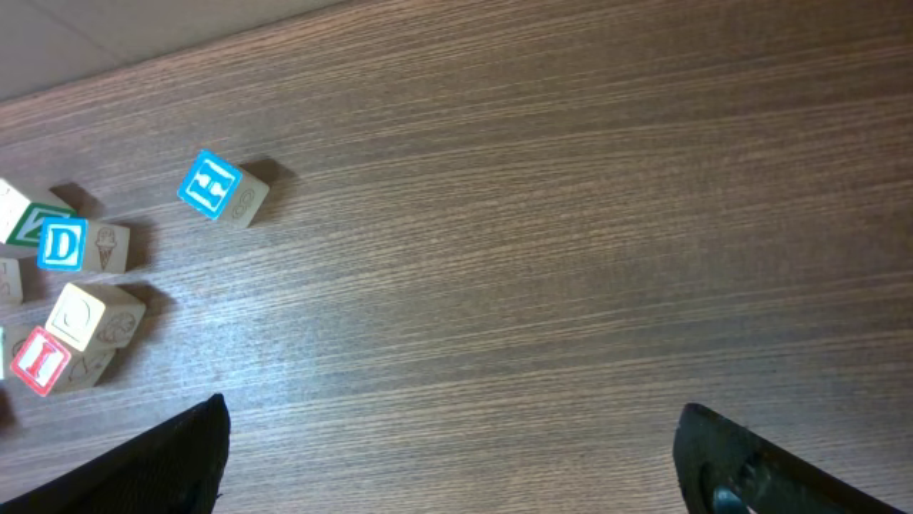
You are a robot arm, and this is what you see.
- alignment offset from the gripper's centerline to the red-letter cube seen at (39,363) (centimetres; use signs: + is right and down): (-23, 9)
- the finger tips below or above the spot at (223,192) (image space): below
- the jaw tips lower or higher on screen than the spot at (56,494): higher
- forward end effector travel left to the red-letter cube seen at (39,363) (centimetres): 13
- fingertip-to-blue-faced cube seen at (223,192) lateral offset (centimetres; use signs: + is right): -13
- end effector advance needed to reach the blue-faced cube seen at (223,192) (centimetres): 17
